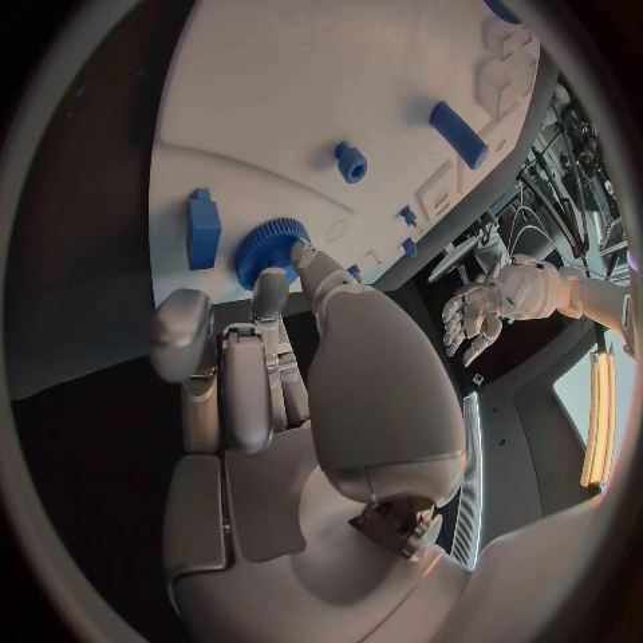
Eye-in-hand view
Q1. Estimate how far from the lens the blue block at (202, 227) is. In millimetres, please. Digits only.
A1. 61

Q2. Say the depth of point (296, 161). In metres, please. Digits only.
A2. 0.075

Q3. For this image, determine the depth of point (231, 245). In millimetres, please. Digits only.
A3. 115

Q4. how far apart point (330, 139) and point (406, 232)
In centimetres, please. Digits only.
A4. 23.1

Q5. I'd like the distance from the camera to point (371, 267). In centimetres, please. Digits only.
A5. 30.7

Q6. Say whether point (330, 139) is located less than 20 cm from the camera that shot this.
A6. Yes.

